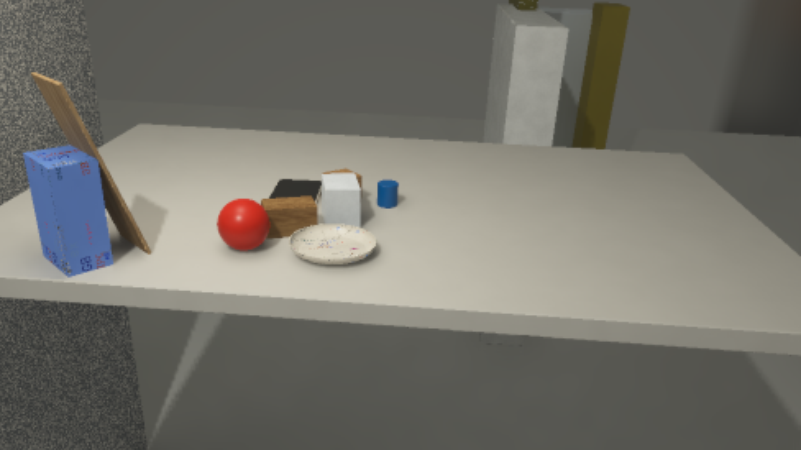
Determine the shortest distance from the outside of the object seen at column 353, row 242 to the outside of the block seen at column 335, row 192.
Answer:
21 millimeters.
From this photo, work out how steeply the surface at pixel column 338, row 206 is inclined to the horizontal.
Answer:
90 deg.
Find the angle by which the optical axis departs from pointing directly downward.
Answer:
68 deg.
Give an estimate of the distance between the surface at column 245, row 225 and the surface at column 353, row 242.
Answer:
148 millimeters.
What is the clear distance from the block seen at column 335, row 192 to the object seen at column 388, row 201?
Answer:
43 millimeters.
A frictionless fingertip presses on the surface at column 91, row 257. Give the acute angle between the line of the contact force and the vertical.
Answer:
90 deg.
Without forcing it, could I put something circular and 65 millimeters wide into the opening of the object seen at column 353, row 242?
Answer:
Yes.
